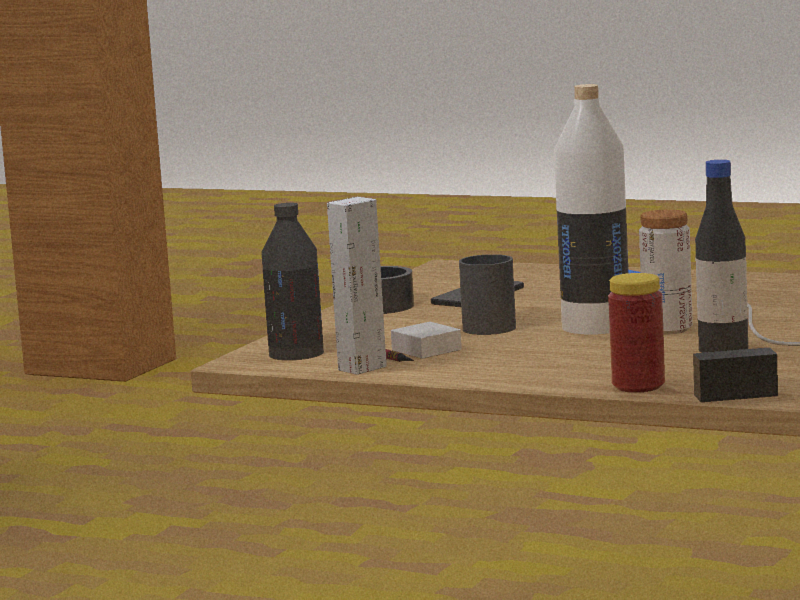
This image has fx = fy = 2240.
**Question:** distance from camera to the surface at (x=775, y=220)? Reply in plain English.
**Answer:** The estimated depth of the surface at (x=775, y=220) from the camera is 23.6 ft.

**Question:** What's the 3D distance the surface at (x=620, y=355) to the bottle at (x=589, y=214)? Reply in plain English.
**Answer:** The distance separating the surface at (x=620, y=355) and the bottle at (x=589, y=214) is roughly 1.0 ft.

**Question:** The box at (x=356, y=285) is how far from the camera? Reply in plain English.
**Answer:** The distance from the camera to the box at (x=356, y=285) is 8.8 ft.

**Question:** Guess how far the jar at (x=636, y=332) is from the lens. Reply in plain English.
**Answer:** The range from the camera to the jar at (x=636, y=332) is 8.3 ft.

**Question:** Estimate the camera's range to the surface at (x=596, y=315). Reply in plain English.
**Answer:** Relative to the camera, the surface at (x=596, y=315) sits at a depth of 9.3 ft.

**Question:** What's the range from the camera to the bottle at (x=589, y=214)? Reply in plain English.
**Answer:** The camera sees the bottle at (x=589, y=214) at a depth of 9.2 ft.

